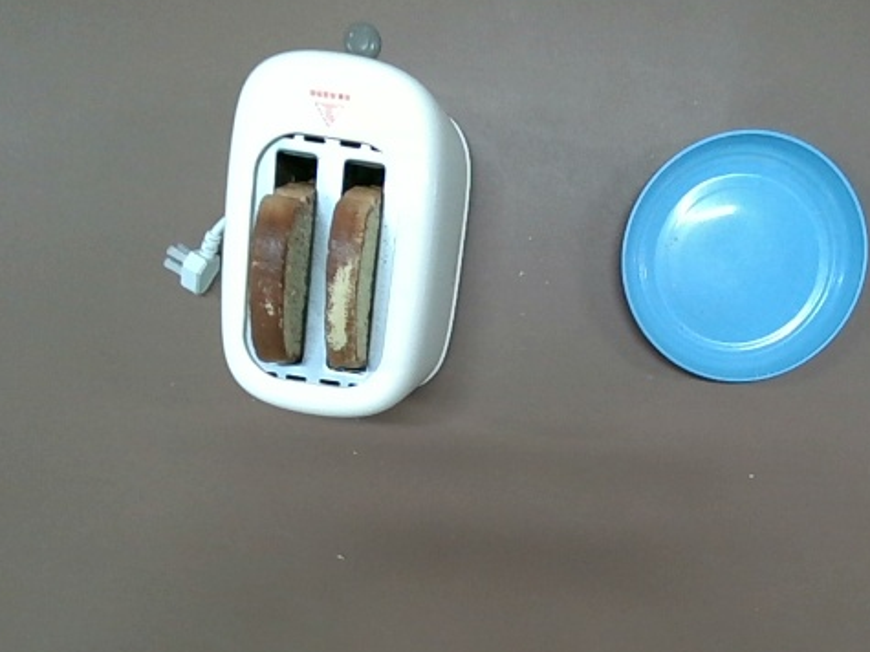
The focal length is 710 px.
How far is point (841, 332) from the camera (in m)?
0.603
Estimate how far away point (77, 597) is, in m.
0.663
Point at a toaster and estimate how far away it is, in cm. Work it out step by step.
Location: (422, 233)
Edge pixels: (327, 414), (360, 56)
Size in the image = sqrt((360 - 327)^2 + (414 - 56)^2) = 360 px
Actual size ≈ 21.6 cm
Distance from the camera = focal length * actual size / size in the image = 710 * 21.6 / 360 = 42.6 cm
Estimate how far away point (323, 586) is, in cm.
65.9
